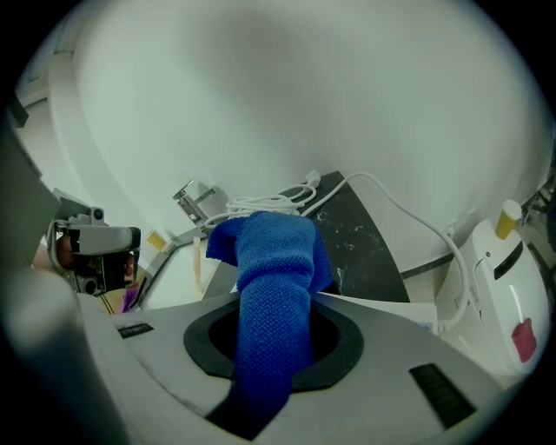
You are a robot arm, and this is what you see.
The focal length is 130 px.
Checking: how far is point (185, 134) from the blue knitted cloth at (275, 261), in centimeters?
Estimated: 56.1 cm.
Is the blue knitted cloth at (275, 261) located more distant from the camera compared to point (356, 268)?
no
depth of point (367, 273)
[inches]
About 5.6 in.
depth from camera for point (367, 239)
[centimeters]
Maybe 17.4 cm.
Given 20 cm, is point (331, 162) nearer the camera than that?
no
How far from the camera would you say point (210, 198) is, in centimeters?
The camera is 50.8 cm from point (210, 198).
